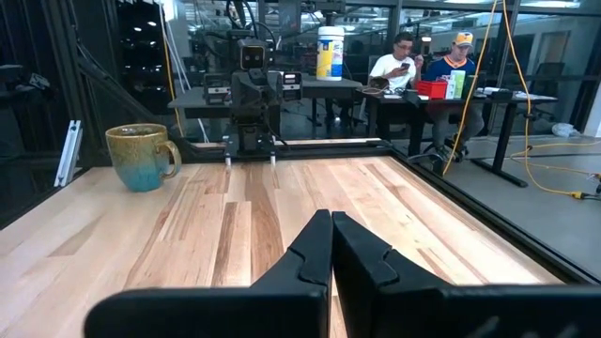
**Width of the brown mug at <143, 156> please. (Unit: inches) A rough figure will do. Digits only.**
4

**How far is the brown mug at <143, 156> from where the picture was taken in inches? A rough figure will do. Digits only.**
20

